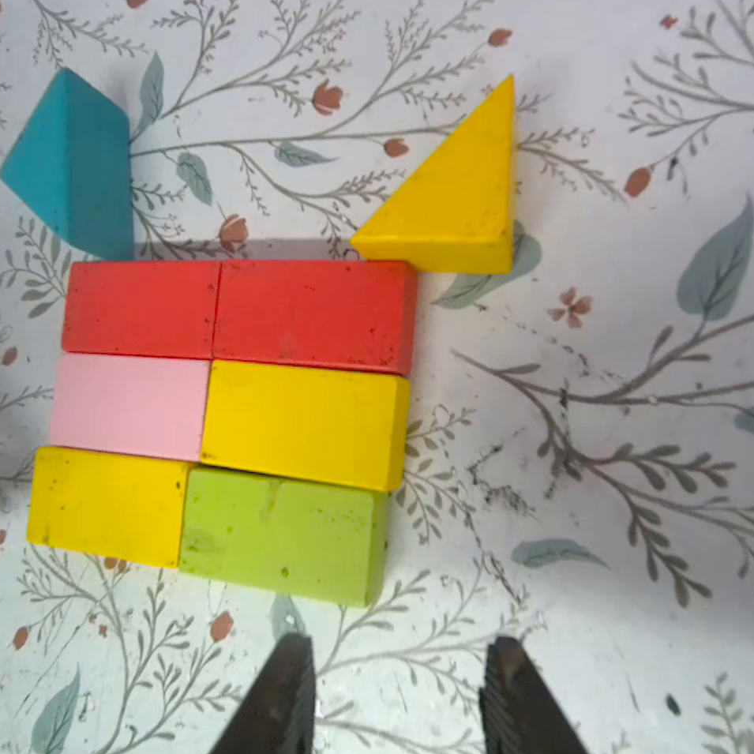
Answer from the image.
length the yellow block please
Use a full sentence.
Answer: The object referred to as the yellow block is roughly 6.2 centimetres long.
please estimate depth for the teal triangle
Use a full sentence.
Answer: The teal triangle sits 17.3 centimetres from the camera.
Can you tell how far the yellow block is from the camera? Use a full sentence.
Answer: Along the camera's viewing axis, the yellow block is 16.1 centimetres out.
